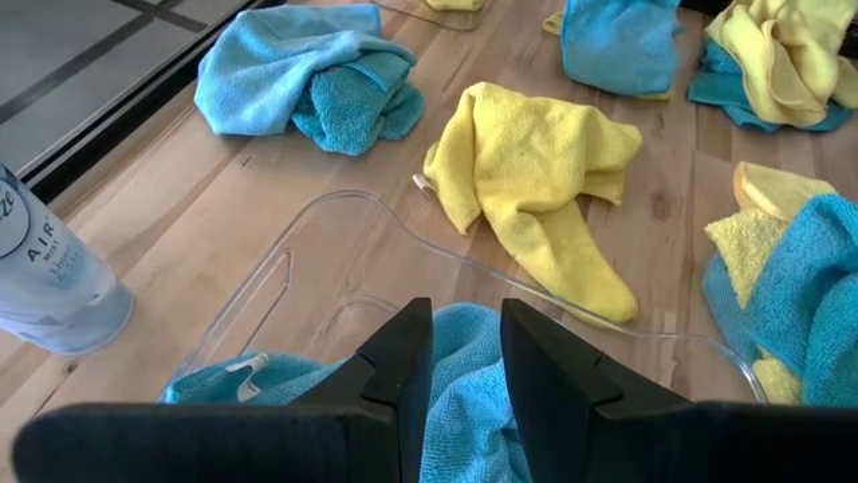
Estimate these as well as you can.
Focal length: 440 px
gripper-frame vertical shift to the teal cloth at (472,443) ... 0.127m down
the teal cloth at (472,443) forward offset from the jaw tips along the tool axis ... 0.089m
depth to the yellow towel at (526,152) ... 0.382m
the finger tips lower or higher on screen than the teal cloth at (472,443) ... higher
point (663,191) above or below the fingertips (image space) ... above
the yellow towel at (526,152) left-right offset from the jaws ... 0.072m to the right
